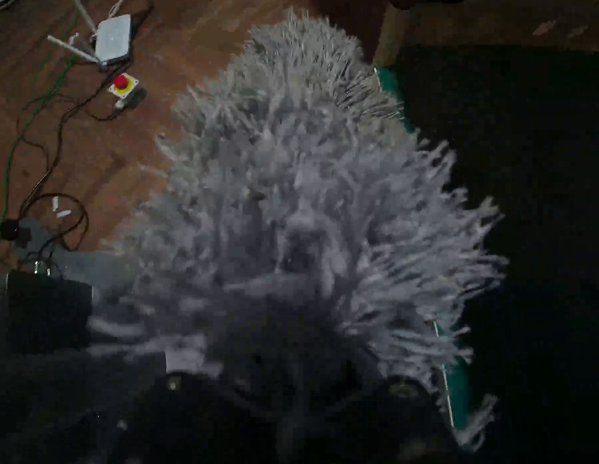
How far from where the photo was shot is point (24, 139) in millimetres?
884

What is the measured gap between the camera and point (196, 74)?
3.098ft

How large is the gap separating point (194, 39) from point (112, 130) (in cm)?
40.3

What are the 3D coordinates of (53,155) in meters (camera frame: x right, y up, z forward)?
(-0.733, 0.227, 0.865)

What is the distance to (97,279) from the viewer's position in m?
0.70

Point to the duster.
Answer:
(304, 187)

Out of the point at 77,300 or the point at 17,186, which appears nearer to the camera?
the point at 77,300

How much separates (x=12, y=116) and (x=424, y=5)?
4.119 feet

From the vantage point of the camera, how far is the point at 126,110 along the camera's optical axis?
0.90 meters

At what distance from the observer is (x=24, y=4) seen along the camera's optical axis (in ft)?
3.53

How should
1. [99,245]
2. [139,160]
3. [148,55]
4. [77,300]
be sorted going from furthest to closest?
[148,55], [139,160], [99,245], [77,300]

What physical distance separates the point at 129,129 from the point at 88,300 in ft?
1.66

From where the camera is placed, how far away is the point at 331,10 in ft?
3.42

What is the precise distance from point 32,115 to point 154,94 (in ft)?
1.42

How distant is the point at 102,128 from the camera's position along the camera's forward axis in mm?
886

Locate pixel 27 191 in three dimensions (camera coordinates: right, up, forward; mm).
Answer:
(-796, 117, 836)

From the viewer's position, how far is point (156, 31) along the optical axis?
99.6 cm

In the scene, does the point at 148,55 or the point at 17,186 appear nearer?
the point at 17,186
